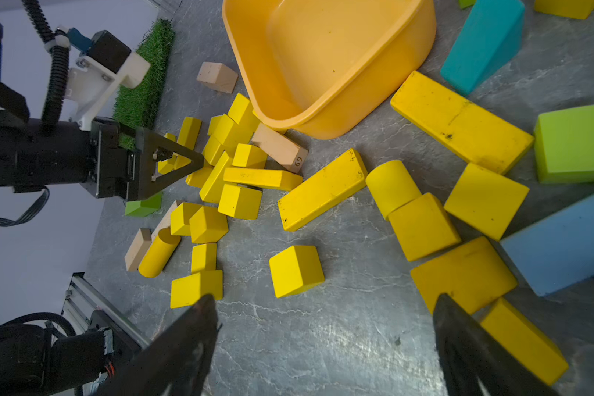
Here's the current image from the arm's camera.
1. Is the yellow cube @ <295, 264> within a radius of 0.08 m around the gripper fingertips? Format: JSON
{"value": false}
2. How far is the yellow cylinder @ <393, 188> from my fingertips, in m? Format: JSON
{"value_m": 0.09}
